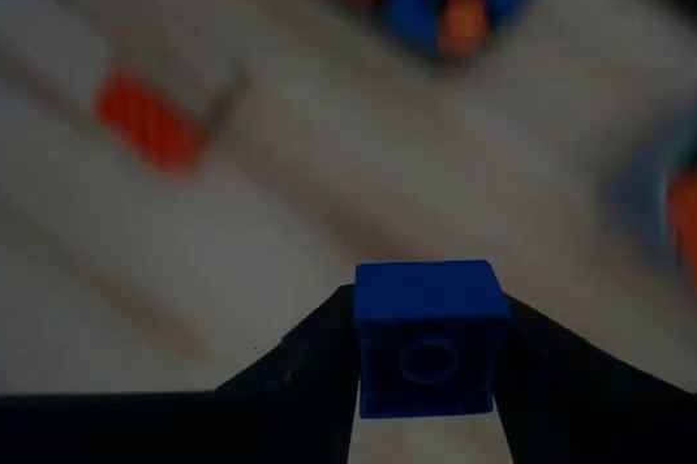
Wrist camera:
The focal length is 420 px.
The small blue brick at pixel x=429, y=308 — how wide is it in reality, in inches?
1.2 in
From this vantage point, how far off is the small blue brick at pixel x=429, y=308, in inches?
3.2 in
